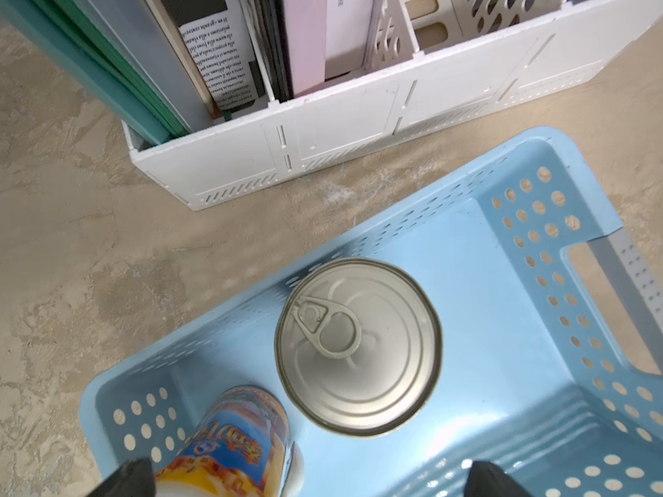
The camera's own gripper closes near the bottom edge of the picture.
The TCP must translate sideways to align with the light blue basket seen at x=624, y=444, by 20.8 centimeters to the right.
Depth-wise, along the approach, the light blue basket lies in front of the fingers by 9.2 centimeters.
